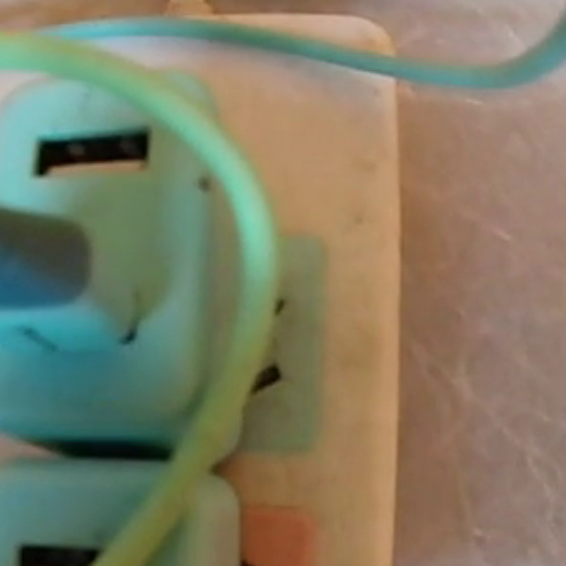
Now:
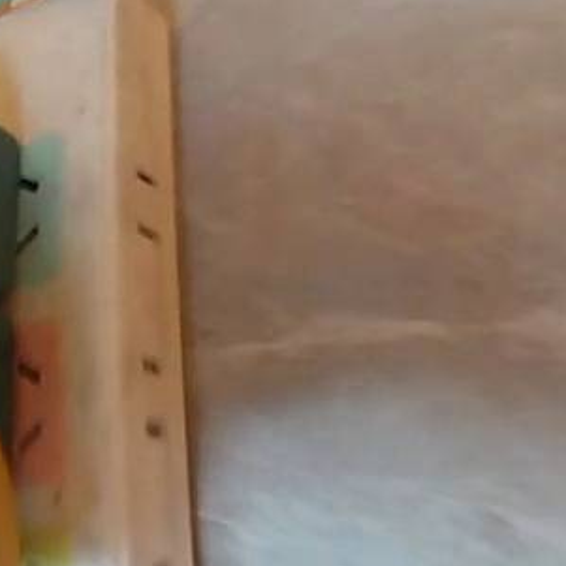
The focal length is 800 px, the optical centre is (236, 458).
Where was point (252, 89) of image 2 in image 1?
[415, 342]
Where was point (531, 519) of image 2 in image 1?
out of view
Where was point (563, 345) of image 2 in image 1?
out of view
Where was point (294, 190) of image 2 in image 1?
[429, 498]
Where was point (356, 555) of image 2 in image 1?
out of view
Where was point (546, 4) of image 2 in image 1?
out of view
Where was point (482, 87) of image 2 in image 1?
out of view
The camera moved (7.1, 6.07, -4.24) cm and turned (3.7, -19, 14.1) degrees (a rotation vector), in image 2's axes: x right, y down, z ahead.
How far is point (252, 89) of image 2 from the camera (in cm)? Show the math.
In image 1: (415, 342)
Lens distortion: too large to triangulate
Depth by eye ≈ 17.3 cm
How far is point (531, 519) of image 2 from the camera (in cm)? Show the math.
In image 1: out of view, so can't triangulate
Depth by eye ≈ 14.8 cm
